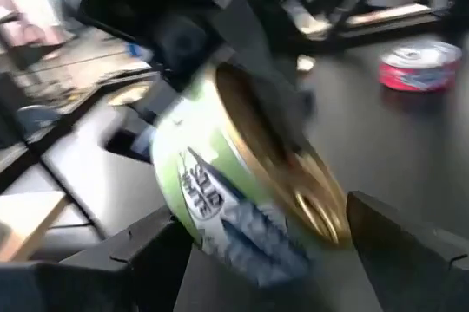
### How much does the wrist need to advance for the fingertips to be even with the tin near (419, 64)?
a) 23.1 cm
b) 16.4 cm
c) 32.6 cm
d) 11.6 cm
a

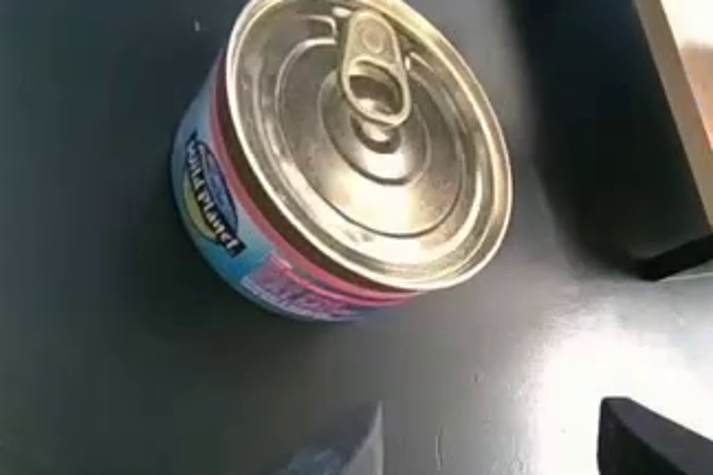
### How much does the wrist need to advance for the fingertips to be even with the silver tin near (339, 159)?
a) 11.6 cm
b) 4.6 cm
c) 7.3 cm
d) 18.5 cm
c

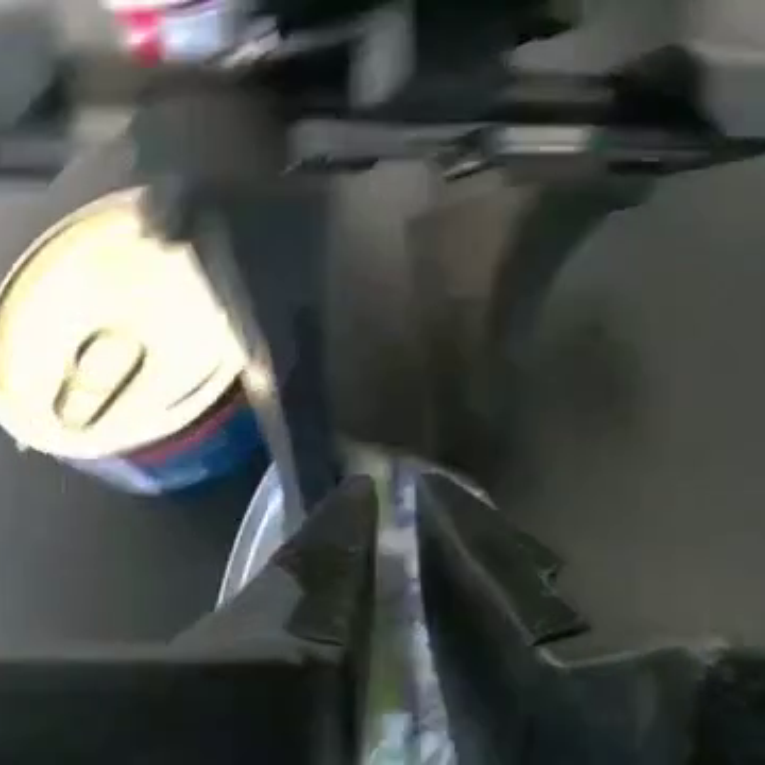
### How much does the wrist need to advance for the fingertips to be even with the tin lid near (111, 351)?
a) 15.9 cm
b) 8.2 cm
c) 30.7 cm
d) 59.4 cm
b

